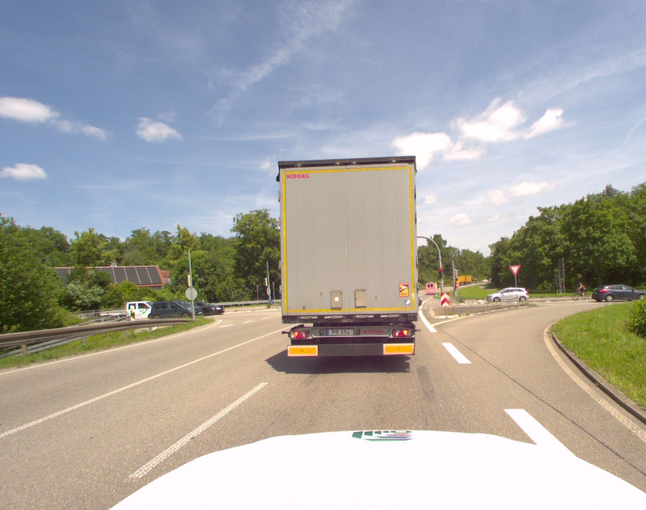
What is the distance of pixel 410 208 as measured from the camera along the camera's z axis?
674 cm

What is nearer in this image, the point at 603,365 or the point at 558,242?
the point at 603,365

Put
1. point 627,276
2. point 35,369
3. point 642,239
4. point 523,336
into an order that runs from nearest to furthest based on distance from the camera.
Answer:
point 35,369, point 523,336, point 642,239, point 627,276

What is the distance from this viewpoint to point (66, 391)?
6.72 meters

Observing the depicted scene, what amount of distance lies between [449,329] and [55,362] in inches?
476

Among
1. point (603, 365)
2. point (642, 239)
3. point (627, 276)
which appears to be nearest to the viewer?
point (603, 365)

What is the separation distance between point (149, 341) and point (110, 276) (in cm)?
4912

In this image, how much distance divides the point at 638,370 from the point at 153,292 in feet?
209

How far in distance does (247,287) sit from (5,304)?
40.5 meters

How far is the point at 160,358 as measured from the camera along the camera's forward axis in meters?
9.89

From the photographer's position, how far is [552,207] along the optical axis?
158 feet

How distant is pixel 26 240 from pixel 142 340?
10570 mm

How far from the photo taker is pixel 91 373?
814cm

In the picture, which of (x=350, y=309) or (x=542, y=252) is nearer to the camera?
(x=350, y=309)

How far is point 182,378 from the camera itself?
282 inches

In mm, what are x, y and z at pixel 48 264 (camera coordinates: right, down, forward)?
(-14365, 652, 22176)

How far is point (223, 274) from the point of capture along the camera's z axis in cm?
6619

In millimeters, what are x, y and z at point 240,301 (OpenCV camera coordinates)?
(-11766, 6912, 56517)

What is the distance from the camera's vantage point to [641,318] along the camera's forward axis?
916 centimetres

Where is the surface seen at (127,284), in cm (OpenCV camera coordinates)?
(-2837, 470, 5965)

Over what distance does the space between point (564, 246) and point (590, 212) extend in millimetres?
5051

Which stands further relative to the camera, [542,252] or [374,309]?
[542,252]

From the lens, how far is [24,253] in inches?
748
